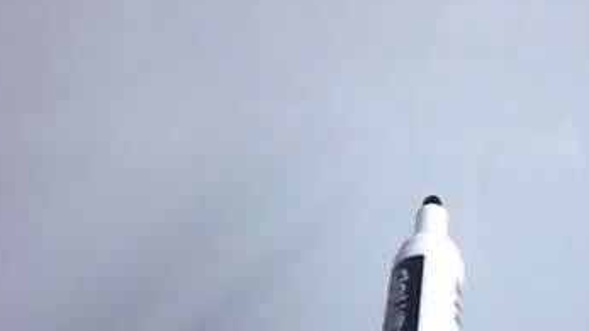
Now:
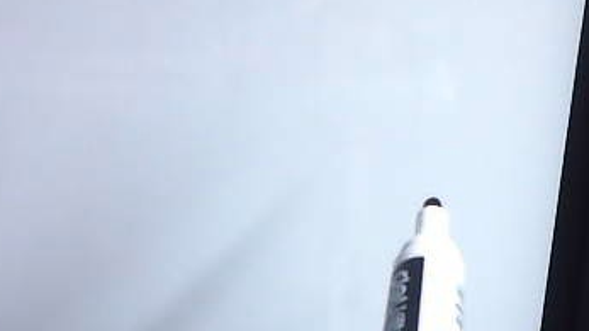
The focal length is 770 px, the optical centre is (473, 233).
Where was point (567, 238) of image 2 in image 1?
out of view
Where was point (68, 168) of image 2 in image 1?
[265, 258]
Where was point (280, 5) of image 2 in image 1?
[457, 130]
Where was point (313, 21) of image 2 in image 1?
[484, 143]
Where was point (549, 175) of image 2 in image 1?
out of view
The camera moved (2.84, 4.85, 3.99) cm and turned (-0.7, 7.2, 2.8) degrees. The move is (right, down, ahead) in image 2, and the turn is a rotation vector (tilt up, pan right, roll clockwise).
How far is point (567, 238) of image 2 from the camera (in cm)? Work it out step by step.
Match in image 1: out of view, so can't triangulate
Estimated depth: about 41.1 cm
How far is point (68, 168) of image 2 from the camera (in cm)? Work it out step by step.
Match in image 1: (265, 258)
Lens distortion: small
Corrected for the turn = (265, 258) rotated by (0.7, -7.2, -2.8) degrees = (158, 262)
Parallax in y = 262 - 168 = 94 px
Pixels from centre = 262 - 233 = 29 px
Depth = (focal length * move down - pixels from centre * move ahead) / parallax = (770 * 4.85 - 29 * 3.99) / 94 = (3734.5 - 115.71) / 94 = 3618.79 / 94 = 38.5 cm
